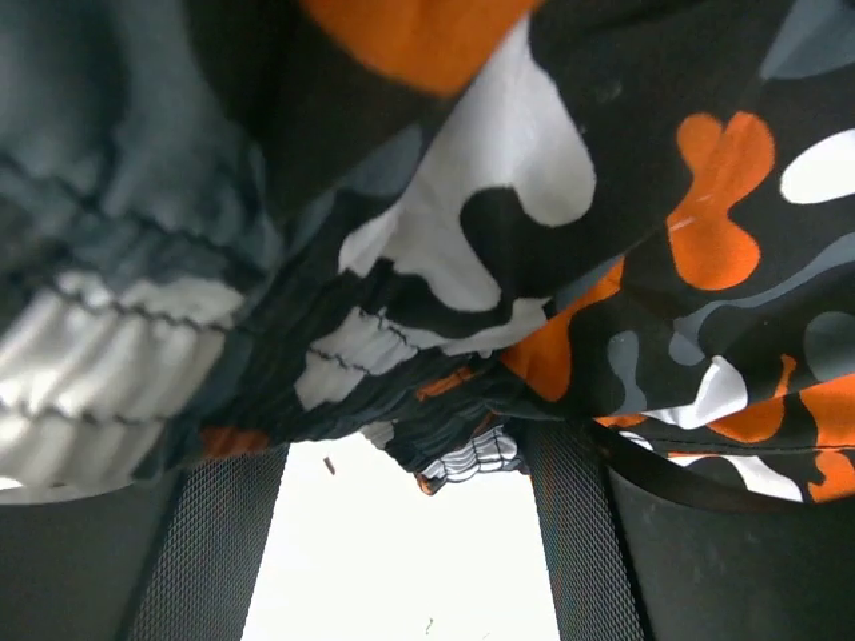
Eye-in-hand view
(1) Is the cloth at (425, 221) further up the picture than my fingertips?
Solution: yes
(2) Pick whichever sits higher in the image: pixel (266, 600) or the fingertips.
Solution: the fingertips
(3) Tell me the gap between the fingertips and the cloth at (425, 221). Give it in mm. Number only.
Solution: 82
